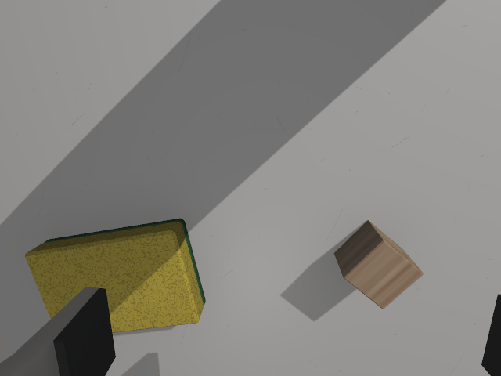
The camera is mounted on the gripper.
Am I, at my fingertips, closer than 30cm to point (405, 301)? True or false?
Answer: true
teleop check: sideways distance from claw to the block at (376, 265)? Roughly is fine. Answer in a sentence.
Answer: Relative to the jaws, the side-to-side position of the block at (376, 265) is 6cm right.
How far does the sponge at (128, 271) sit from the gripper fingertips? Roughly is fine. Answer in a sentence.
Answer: From the fingertips, the distance to the sponge at (128, 271) comes to 16cm.
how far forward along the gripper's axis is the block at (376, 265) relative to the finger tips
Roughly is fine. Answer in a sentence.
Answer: Measured along the approach axis, the fingertips are short of the block at (376, 265) by 10cm.
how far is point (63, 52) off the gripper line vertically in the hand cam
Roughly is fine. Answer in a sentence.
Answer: Relative to where the jaws point in the wrist view, point (63, 52) is 9cm up.
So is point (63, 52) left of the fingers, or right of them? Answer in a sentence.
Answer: In the photo, point (63, 52) is found to the left of the gripper.
